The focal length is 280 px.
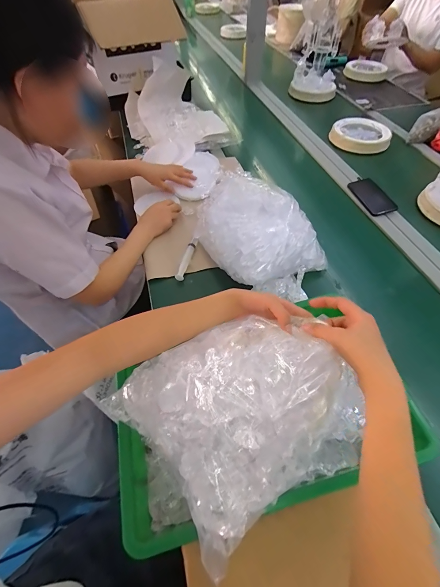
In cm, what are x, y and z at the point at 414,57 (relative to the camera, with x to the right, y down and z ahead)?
(108.9, -132.3, 155.2)

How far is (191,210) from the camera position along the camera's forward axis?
804mm

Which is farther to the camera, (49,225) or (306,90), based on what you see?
(306,90)

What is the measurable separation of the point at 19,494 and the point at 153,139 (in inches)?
49.26

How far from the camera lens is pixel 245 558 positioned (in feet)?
1.21

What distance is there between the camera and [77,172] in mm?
800

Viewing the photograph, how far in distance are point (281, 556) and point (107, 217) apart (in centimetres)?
141.4

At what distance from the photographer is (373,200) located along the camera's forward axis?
0.84 meters

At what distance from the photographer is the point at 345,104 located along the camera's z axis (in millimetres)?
1310

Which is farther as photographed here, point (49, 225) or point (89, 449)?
point (89, 449)

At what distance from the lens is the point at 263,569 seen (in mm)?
356

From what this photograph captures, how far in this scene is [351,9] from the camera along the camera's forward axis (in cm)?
175.5

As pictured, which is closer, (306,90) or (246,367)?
(246,367)

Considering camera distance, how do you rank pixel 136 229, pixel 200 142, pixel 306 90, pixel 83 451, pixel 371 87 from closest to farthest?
pixel 136 229 < pixel 83 451 < pixel 200 142 < pixel 306 90 < pixel 371 87

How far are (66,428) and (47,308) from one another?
422mm

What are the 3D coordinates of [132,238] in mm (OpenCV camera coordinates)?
(-220, -139, 693)

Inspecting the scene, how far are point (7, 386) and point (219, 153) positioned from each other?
92.4cm

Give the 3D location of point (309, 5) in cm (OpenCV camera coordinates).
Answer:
(51.8, -166.6, 160.4)

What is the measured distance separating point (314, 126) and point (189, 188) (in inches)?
39.46

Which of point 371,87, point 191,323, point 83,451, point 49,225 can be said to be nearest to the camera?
point 191,323

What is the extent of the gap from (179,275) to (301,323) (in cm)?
34.2

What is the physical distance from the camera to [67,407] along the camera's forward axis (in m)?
0.77

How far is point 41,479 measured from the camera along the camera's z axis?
0.90 m
